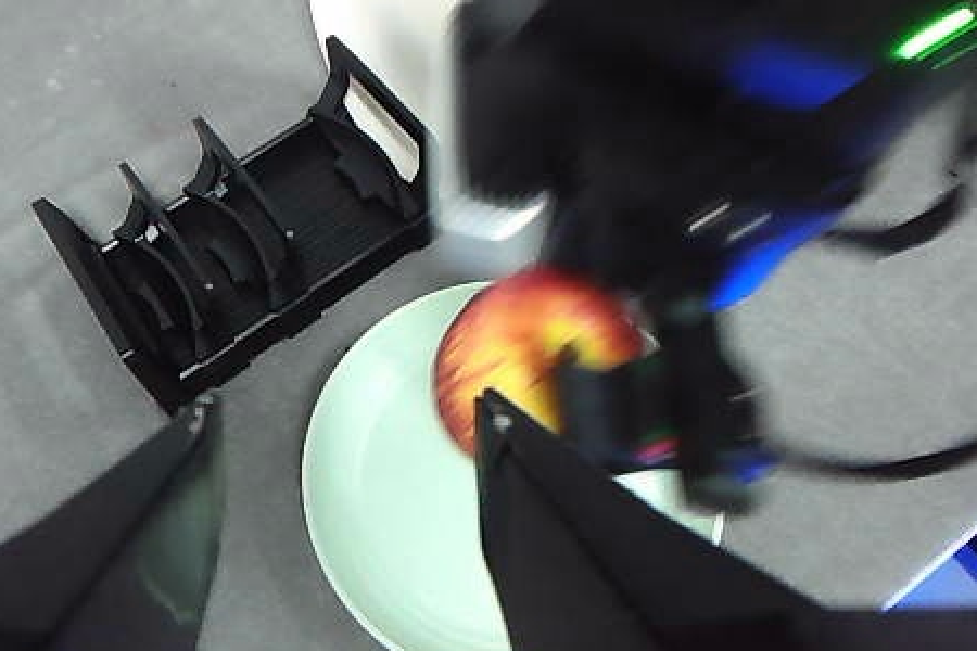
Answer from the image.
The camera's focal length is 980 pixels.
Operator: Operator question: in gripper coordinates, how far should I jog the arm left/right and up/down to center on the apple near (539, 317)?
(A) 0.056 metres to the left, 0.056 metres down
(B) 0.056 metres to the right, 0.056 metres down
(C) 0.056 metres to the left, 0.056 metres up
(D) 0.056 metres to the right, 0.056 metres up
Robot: (B)
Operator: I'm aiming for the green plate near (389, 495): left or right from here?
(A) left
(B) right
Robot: (B)
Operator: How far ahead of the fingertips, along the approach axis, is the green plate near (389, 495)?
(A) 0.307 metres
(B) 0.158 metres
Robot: (A)
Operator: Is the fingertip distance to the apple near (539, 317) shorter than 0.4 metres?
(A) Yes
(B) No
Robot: (A)
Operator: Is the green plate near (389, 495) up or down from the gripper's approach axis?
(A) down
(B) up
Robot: (A)
